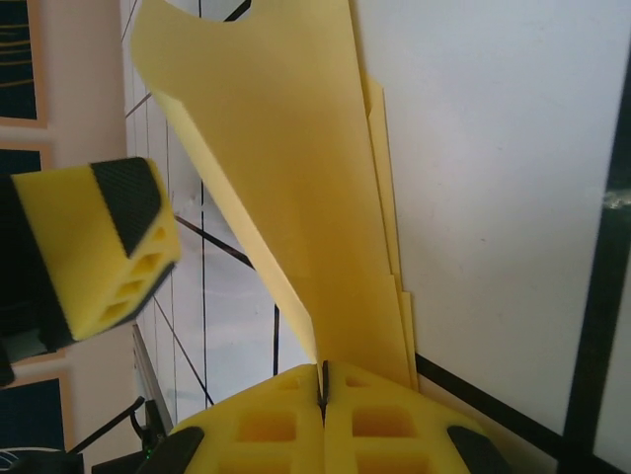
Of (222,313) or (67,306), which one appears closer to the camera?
(67,306)

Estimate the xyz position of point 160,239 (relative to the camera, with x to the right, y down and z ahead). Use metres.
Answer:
(-0.045, 0.001, 0.112)

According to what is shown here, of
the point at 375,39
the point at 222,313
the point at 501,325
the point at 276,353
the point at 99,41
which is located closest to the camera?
the point at 501,325

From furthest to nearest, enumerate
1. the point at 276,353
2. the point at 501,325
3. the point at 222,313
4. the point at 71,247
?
the point at 222,313, the point at 276,353, the point at 71,247, the point at 501,325

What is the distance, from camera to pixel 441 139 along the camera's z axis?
73 mm

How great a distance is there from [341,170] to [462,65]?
33 millimetres

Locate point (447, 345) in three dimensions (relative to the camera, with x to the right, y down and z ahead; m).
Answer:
(0.025, 0.021, 0.074)

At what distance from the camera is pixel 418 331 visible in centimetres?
8.1

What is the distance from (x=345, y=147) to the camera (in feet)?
0.290

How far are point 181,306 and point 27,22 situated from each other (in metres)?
0.491

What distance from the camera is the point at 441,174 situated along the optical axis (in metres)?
0.073

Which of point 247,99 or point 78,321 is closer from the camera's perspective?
point 247,99

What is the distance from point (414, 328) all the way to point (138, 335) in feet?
1.941

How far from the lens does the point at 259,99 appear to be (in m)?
0.099

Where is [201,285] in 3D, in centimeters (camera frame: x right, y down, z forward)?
(-6.8, 2.9, 23.3)

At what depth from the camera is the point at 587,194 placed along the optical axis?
5.2 cm

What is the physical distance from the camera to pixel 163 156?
12.53 inches

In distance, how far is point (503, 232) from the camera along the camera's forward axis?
0.063m

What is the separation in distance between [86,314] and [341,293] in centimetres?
8.2

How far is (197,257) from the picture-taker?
0.240m

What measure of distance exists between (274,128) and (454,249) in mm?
53

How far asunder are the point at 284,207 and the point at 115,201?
5.0cm

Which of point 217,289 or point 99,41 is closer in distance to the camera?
point 217,289
